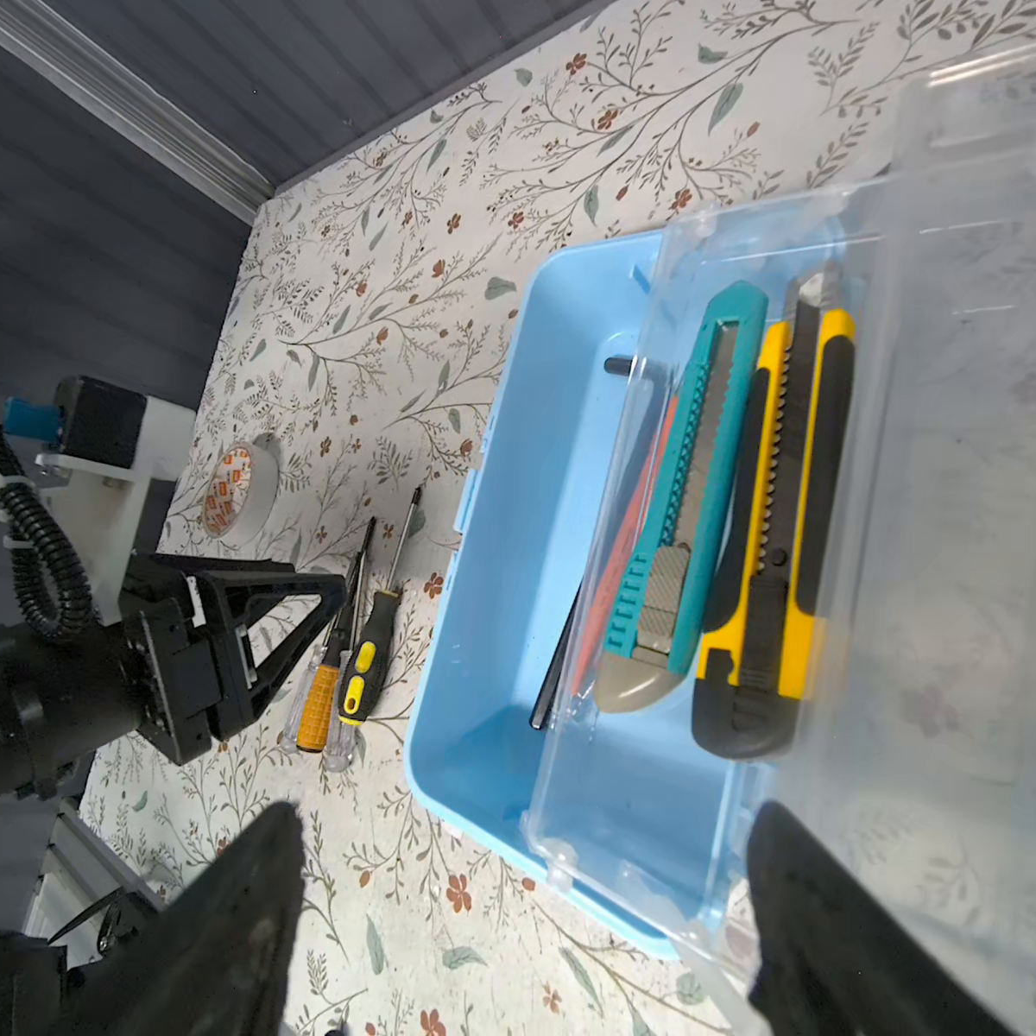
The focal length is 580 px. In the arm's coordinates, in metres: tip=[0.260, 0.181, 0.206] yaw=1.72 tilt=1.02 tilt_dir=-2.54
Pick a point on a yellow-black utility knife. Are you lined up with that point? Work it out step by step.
Yellow-black utility knife: at (759, 606)
Going straight down, the gripper lands at: (742, 801)
Gap right in the image ~ 0.019 m
Gap up in the image ~ 0.053 m
Image right, in the arm's axes = (cos(yaw), sin(yaw)) = (cos(1.72), sin(1.72)) = (-0.149, 0.989)
Image up, in the arm's axes = (-sin(yaw), cos(yaw)) = (-0.989, -0.149)
Move = gap right * image right + gap up * image up = 0.019 * (-0.149, 0.989) + 0.053 * (-0.989, -0.149) = (-0.055, 0.011) m
New position = tip + move = (0.260, 0.181) + (-0.055, 0.011) = (0.205, 0.192) m
Distance to move = sqrt((-0.055)**2 + 0.011**2) = 0.056 m
Lined up (within 0.02 m)? 0.056 >= 0.02, so no
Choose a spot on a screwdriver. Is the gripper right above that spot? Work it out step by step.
Screwdriver: at (322, 696)
Going straight down, the gripper lands at: (742, 801)
Gap right in the image ~ -0.300 m
Gap up in the image ~ 0.056 m
Image right, in the arm's axes = (cos(yaw), sin(yaw)) = (cos(1.72), sin(1.72)) = (-0.149, 0.989)
Image up, in the arm's axes = (-sin(yaw), cos(yaw)) = (-0.989, -0.149)
Move = gap right * image right + gap up * image up = -0.300 * (-0.149, 0.989) + 0.056 * (-0.989, -0.149) = (-0.011, -0.305) m
New position = tip + move = (0.260, 0.181) + (-0.011, -0.305) = (0.249, -0.124) m
Distance to move = sqrt((-0.011)**2 + (-0.305)**2) = 0.305 m
Lined up (within 0.02 m)? 0.305 >= 0.02, so no
